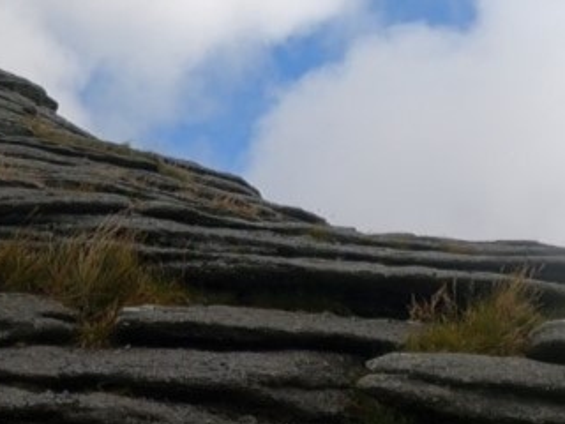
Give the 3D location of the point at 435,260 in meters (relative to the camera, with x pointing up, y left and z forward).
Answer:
(-0.56, -1.68, 12.23)

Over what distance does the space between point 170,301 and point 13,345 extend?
6.35 feet

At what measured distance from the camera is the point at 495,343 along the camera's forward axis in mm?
9968

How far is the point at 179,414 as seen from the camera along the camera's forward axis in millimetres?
8475

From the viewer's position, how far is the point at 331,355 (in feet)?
32.1

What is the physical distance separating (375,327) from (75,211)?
429 centimetres

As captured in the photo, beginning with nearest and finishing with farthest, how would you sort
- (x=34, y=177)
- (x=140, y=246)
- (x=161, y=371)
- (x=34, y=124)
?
(x=161, y=371) < (x=140, y=246) < (x=34, y=177) < (x=34, y=124)

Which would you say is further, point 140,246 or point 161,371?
point 140,246

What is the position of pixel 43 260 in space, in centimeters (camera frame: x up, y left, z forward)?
(-51, 256, 1116)

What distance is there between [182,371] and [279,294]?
271 centimetres

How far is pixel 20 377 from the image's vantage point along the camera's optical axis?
885cm

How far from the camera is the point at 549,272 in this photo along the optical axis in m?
12.3

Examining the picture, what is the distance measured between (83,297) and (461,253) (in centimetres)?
480

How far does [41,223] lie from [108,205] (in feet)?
3.19

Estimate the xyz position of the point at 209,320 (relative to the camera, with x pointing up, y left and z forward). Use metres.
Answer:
(-1.01, 0.69, 9.87)

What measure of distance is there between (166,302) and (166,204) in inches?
108

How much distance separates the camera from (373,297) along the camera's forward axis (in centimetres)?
1157

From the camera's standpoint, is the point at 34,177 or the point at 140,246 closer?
the point at 140,246

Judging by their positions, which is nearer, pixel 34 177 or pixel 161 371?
pixel 161 371

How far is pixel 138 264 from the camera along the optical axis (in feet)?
37.3

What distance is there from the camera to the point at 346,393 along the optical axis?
9.11 metres

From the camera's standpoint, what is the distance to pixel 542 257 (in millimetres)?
12832

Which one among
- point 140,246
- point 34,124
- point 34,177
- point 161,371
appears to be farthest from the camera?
point 34,124
